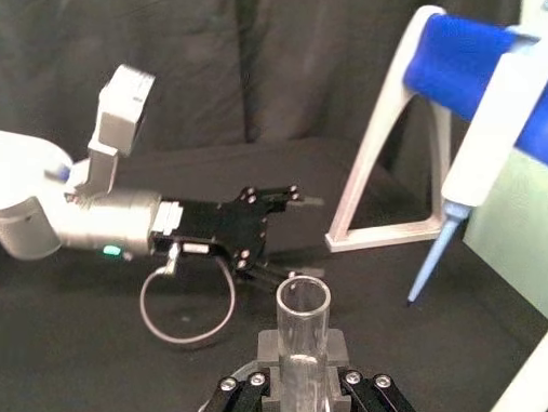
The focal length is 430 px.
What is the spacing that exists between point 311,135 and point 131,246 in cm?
55.0

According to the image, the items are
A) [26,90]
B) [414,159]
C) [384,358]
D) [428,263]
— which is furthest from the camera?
[414,159]

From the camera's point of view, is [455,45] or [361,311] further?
[361,311]

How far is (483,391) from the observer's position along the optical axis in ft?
1.203

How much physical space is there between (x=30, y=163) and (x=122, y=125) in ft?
0.480

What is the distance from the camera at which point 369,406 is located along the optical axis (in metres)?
0.131

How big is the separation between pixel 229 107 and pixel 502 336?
0.560 m

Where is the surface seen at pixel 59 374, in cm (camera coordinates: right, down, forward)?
(-19.0, 15.0, 37.1)

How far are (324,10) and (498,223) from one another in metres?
0.552

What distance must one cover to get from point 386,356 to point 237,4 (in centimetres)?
57.8

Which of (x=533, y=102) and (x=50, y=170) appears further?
(x=50, y=170)

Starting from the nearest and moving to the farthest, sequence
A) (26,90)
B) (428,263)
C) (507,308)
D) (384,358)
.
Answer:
(428,263), (384,358), (507,308), (26,90)

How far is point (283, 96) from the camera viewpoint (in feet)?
2.605

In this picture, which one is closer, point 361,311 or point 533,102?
point 533,102

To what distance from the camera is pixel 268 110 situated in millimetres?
804

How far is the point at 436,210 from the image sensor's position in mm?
546

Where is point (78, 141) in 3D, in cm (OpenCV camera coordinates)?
(-34.7, -11.5, 74.8)

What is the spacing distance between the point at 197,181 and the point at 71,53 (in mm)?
283

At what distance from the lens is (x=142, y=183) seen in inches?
27.05

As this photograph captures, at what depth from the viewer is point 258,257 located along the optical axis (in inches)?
14.25

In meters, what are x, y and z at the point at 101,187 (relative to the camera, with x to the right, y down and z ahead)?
(-0.132, -0.014, 0.322)

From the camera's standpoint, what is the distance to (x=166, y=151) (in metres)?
0.784

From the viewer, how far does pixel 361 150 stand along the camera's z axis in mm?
482
